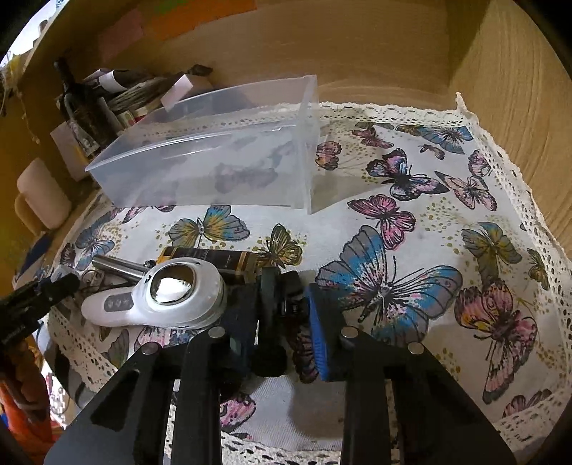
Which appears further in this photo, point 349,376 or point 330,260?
point 330,260

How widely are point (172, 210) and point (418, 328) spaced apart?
225 millimetres

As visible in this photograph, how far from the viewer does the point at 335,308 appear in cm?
9.4

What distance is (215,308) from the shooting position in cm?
10.9

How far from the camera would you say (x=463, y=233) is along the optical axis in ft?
0.39

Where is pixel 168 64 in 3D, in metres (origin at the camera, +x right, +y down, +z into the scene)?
(-0.224, -0.347, 0.296)

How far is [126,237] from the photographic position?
0.637 ft

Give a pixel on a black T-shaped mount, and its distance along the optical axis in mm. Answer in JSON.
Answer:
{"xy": [275, 308], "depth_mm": 105}

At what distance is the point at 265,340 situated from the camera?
94mm

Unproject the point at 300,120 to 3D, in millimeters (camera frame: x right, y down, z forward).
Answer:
(12, -69, 118)

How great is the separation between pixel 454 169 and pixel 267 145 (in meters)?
0.20

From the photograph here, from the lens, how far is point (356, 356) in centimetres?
6.3

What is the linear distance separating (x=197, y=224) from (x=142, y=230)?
70mm

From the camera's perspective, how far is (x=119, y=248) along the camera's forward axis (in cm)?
18.8

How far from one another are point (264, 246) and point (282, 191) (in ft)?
0.14

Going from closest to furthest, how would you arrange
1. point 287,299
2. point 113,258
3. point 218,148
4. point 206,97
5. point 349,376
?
1. point 349,376
2. point 287,299
3. point 218,148
4. point 113,258
5. point 206,97

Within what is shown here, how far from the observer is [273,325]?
0.326 ft

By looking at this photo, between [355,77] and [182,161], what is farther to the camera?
[355,77]

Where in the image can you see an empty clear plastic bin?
(215, 161)
